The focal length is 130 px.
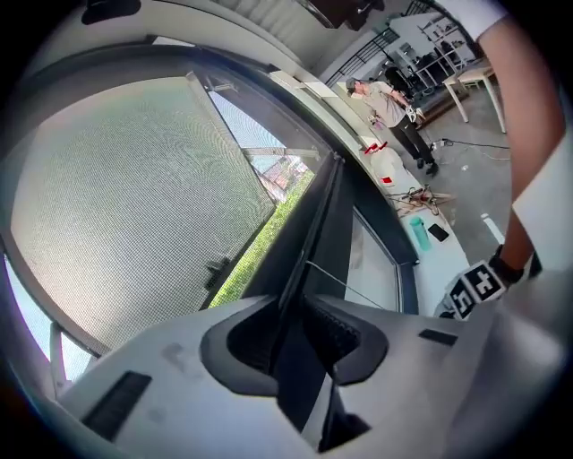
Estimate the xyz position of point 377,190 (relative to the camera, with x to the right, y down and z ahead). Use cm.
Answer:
(32.4, -13.8, 43.8)

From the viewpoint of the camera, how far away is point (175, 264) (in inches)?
12.38

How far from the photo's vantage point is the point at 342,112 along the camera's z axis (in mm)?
2028

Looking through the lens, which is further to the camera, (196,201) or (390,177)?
(390,177)

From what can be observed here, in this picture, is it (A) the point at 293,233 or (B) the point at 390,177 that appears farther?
(B) the point at 390,177

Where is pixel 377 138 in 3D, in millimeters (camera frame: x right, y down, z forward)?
(1663, -1693, 2017)

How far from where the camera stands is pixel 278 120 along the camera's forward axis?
1.300 ft

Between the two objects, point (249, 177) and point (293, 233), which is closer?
point (293, 233)

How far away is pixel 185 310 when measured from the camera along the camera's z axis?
0.303 metres

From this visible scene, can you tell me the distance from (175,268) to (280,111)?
0.585m

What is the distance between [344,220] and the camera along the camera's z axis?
221 mm

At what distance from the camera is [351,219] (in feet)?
0.837

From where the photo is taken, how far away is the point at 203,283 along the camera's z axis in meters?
0.365

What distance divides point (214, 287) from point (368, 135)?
3204mm

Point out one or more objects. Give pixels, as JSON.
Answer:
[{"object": "screen", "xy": [134, 207]}, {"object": "thin cord", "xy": [354, 288]}, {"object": "dark frame rail", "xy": [318, 224]}]

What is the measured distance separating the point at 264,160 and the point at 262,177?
3.08 inches

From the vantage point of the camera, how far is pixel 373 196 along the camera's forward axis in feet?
1.515

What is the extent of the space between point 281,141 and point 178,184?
0.388 metres
